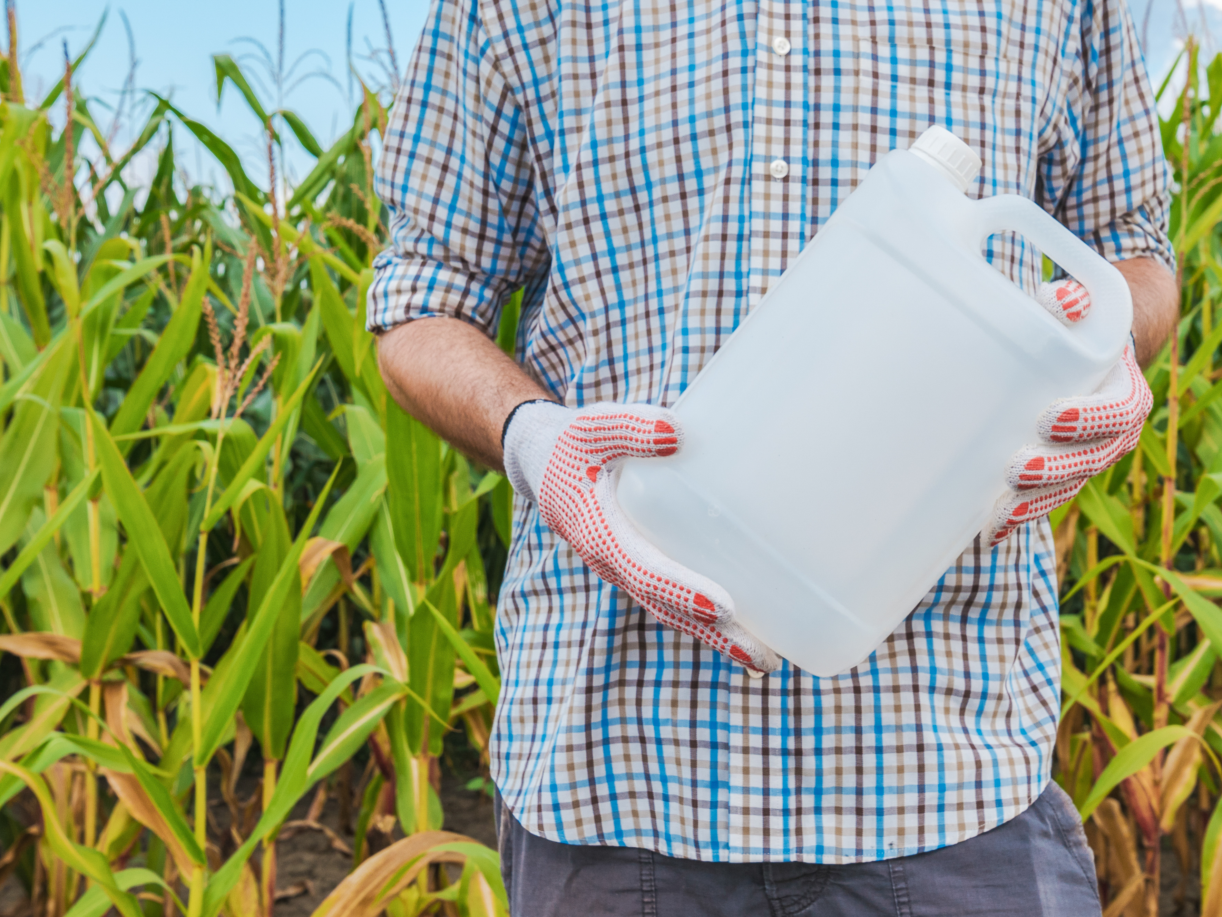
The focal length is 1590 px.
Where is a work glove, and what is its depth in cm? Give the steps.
Location: (597, 524)
Opposite edges: (529, 402), (758, 674)
Size in the image = √((758 − 529)² + (674 − 402)²) = 356 px
Physical size ≈ 21.8 cm
Depth = focal length × physical size / size in the image = 1590 × 21.8 / 356 = 97.4 cm
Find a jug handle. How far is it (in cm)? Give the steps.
Location: (1070, 260)
Opposite edges: (984, 199), (1131, 328)
Size in the image = √((1131 − 984)² + (328 − 199)²) = 196 px
Physical size ≈ 12.3 cm
Depth = focal length × physical size / size in the image = 1590 × 12.3 / 196 = 99.8 cm
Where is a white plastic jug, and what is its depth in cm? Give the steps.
Location: (874, 407)
Opposite edges: (732, 600), (1027, 204)
Size in the image = √((1027 − 732)² + (600 − 204)²) = 494 px
Physical size ≈ 30.7 cm
Depth = focal length × physical size / size in the image = 1590 × 30.7 / 494 = 98.8 cm
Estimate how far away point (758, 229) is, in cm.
112.9
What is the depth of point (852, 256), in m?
1.001
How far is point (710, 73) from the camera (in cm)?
114.1
